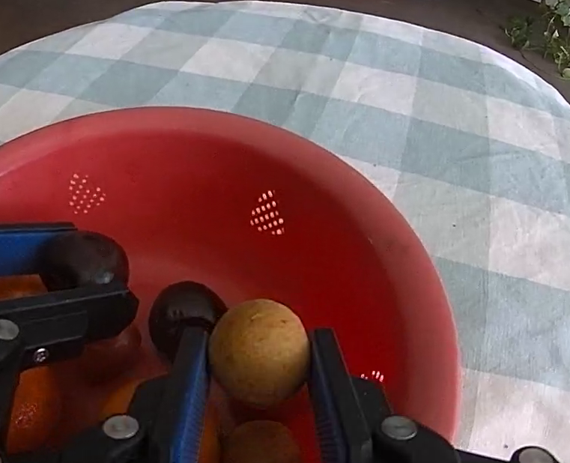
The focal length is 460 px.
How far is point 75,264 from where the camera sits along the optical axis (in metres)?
0.13

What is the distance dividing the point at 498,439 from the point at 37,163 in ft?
0.69

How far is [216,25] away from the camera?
1.152 ft

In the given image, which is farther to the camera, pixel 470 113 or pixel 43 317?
pixel 470 113

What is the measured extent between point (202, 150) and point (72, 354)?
94mm

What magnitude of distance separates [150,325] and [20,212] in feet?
0.24

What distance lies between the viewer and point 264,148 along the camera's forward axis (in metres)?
0.17

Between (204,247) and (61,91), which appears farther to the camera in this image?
(61,91)

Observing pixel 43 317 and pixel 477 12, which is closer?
pixel 43 317

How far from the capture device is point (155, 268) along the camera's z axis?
18.8cm

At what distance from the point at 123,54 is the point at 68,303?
264 millimetres

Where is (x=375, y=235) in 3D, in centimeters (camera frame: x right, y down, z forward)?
(2.8, 0.1, 14.3)

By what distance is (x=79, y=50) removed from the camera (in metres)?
0.32

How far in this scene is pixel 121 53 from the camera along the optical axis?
0.32 meters

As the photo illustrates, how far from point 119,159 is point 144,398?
11.5 centimetres

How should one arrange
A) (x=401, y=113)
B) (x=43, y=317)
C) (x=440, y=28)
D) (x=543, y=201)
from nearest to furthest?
1. (x=43, y=317)
2. (x=543, y=201)
3. (x=401, y=113)
4. (x=440, y=28)

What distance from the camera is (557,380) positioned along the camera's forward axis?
164 mm

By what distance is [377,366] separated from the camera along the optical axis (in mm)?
130

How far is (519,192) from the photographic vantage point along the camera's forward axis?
0.24 metres

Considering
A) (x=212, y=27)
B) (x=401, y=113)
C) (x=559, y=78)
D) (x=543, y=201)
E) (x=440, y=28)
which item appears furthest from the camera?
(x=440, y=28)

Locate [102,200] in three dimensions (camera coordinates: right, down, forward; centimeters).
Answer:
(-7.7, -1.3, 18.4)

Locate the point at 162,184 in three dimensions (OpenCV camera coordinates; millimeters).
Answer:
(-50, -19, 184)

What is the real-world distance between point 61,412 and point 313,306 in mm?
101
